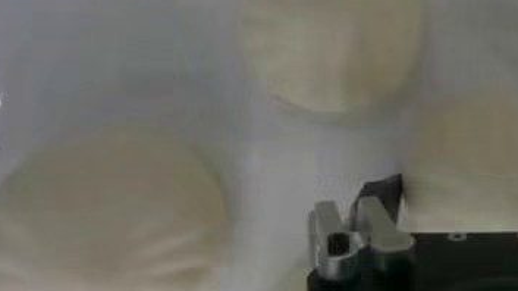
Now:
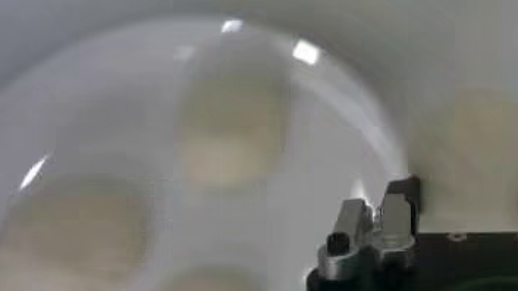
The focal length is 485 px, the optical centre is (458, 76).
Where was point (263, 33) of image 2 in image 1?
out of view
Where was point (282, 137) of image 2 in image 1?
[420, 25]
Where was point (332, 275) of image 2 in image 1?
on the gripper
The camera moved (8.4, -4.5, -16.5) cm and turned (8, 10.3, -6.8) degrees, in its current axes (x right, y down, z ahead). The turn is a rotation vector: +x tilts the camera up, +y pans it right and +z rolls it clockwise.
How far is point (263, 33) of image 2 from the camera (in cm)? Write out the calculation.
In image 1: out of view, so can't triangulate
Depth ≈ 36.9 cm
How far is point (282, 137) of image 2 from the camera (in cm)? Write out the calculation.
In image 1: (420, 25)
Lens distortion: small
Corrected for the turn = (420, 25) rotated by (-8, -10.3, 6.8) degrees = (333, 83)
Parallax in y = 83 - 137 = -54 px
Pixels from centre = 83 - 76 = 7 px
Depth = (focal length · move down - pixels from centre · move ahead) / parallax = (485 · (-4.5) - 7 · (-16.5)) / (-54) = (-2182.5 - (-115.5)) / (-54) = -2067 / (-54) = 38.3 cm
